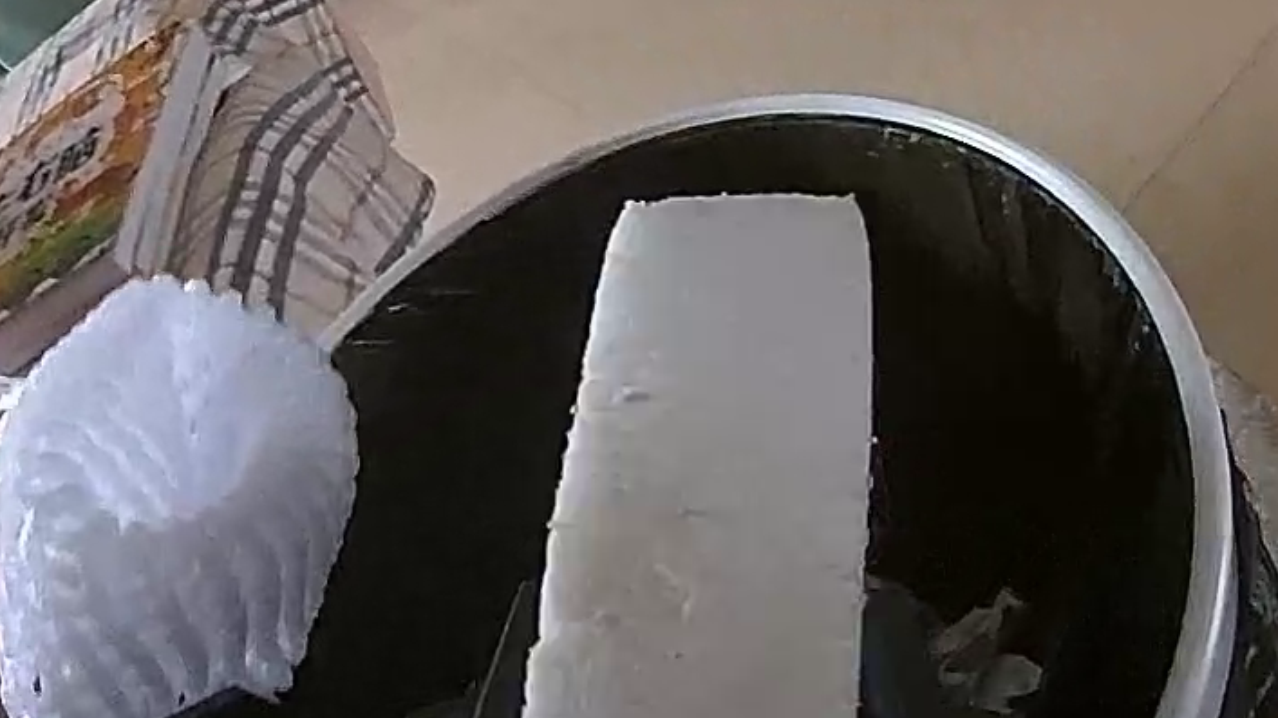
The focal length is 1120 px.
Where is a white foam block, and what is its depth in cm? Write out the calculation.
Position in the image: (693, 668)
Endpoints: (545, 577), (861, 599)
Apparent span = sqrt((861 - 545)^2 + (599 - 577)^2) = 317 px
True span: about 2.8 cm
Depth = focal length * true span / apparent span = 1120 * 2.8 / 317 = 9.9 cm
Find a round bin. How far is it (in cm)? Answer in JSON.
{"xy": [1054, 456], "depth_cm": 21.4}
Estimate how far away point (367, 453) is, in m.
0.231
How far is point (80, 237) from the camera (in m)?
0.346
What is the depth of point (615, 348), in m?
0.113
